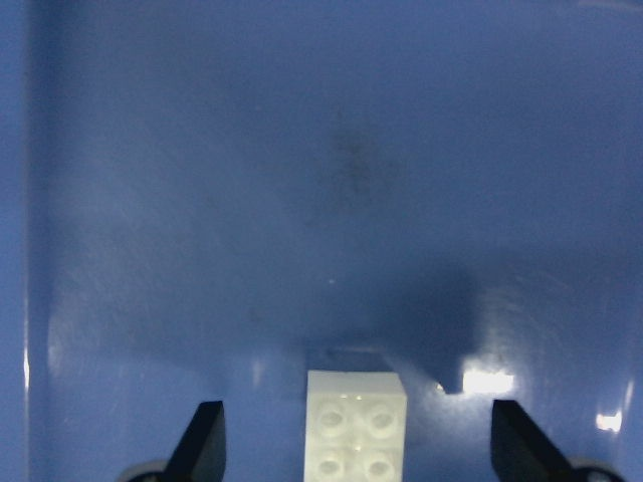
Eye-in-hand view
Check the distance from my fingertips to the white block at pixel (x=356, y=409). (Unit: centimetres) 0.6 cm.
